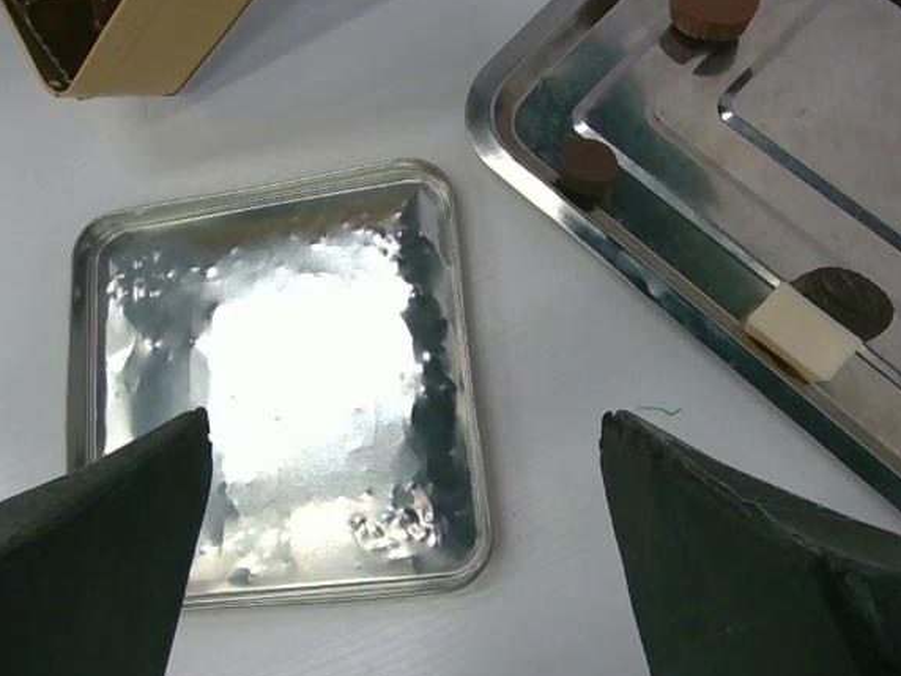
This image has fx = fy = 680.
Suppose the cream-white cube located at (x=788, y=325) was the goal and the gripper had been traveling to the left as the camera sees it. Has it stopped short or overshot? Overshot.
If you cut the picture in two and binned the half without the part of the silver metal tray located at (x=268, y=309), which half, left or right, did you bin? Right.
Is the silver metal tray located at (x=268, y=309)'s pixel x-coordinate greater than half the image width? No.
